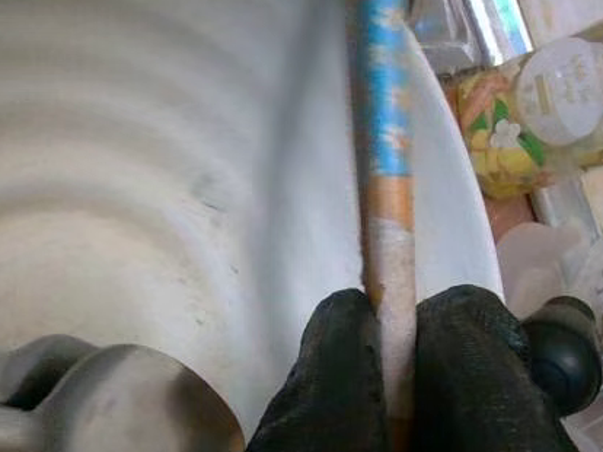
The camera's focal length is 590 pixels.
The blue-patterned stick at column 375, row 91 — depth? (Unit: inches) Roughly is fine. 3
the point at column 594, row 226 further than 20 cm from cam Yes.
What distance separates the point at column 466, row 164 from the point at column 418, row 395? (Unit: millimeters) 72
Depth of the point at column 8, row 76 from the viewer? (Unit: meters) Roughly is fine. 0.13
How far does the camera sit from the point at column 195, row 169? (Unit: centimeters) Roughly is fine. 15
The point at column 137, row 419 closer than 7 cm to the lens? No.
